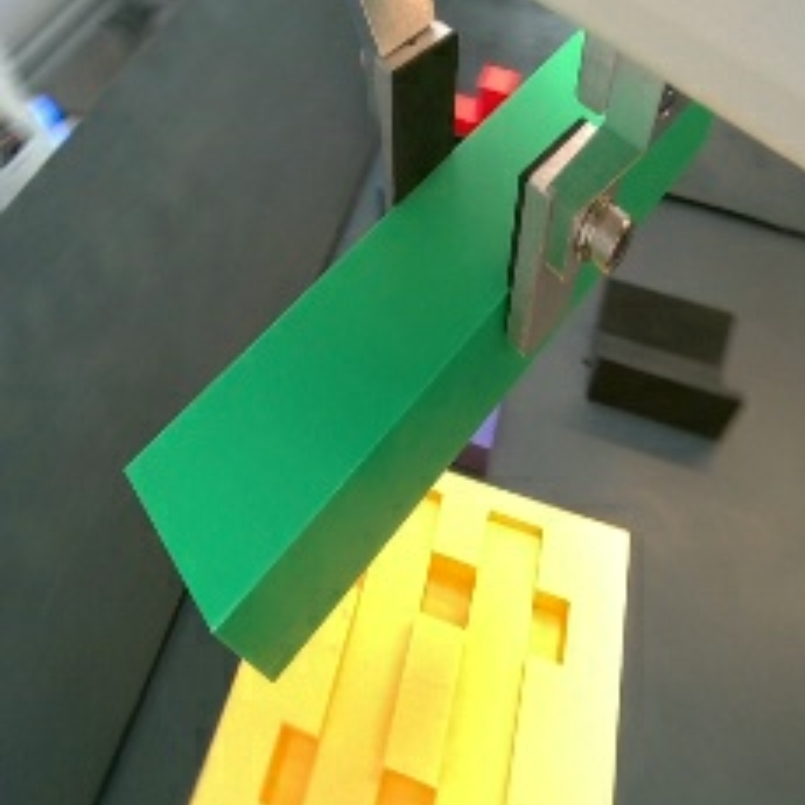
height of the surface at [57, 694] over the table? Its height is 1.7 inches.
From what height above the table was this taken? It's 16.2 inches up.
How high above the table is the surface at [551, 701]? It's 2.1 inches up.
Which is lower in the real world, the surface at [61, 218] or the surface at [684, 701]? It's the surface at [684, 701].
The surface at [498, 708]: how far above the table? It's 1.7 inches up.
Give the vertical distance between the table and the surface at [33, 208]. Its height is 6.1 inches.
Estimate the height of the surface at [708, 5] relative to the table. Its height is 15.1 inches.
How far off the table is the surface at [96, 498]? Its height is 2.7 inches.
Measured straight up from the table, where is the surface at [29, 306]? It's 5.3 inches up.
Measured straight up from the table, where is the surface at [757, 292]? Its height is 0.0 inches.
